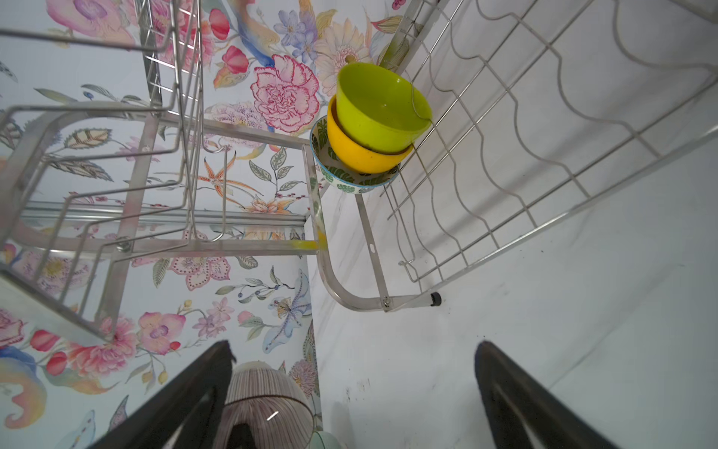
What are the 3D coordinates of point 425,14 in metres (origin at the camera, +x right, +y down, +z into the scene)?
(0.117, -0.285, 0.385)

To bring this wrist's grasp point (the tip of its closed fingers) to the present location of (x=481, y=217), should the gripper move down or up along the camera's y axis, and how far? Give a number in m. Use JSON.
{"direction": "up", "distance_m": 0.046}

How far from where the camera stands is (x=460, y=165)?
0.306 meters

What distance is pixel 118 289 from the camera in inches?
7.39

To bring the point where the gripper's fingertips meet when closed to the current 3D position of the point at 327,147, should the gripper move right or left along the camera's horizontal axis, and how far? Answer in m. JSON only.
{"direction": "left", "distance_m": 0.025}

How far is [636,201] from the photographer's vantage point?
0.174 metres

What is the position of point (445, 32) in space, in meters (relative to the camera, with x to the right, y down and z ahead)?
(0.130, -0.227, 0.337)

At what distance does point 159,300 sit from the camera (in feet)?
2.114

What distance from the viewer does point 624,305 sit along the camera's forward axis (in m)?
0.177

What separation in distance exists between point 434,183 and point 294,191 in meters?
0.504

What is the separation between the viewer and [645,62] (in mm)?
172

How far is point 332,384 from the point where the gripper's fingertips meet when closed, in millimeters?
590

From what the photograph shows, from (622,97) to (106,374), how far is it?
914 mm

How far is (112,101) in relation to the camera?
0.436 meters

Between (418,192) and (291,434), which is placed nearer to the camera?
(291,434)

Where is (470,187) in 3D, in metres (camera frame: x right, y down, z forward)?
(0.140, -0.028, 0.291)

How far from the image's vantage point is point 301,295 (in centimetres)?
81.4

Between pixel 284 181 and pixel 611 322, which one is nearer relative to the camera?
pixel 611 322

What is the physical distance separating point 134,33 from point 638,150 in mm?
578

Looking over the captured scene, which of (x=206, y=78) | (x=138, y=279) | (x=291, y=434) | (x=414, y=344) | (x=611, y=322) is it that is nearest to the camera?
(x=611, y=322)

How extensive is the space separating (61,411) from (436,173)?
0.828m

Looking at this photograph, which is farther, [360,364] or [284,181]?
[284,181]

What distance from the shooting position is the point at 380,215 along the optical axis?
1.483 feet

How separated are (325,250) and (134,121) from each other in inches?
18.51

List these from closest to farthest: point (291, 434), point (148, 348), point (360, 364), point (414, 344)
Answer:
point (291, 434) → point (414, 344) → point (360, 364) → point (148, 348)

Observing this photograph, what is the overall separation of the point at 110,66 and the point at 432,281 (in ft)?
1.869

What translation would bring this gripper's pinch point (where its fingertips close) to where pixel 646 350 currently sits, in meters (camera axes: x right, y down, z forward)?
(0.198, 0.035, 0.073)
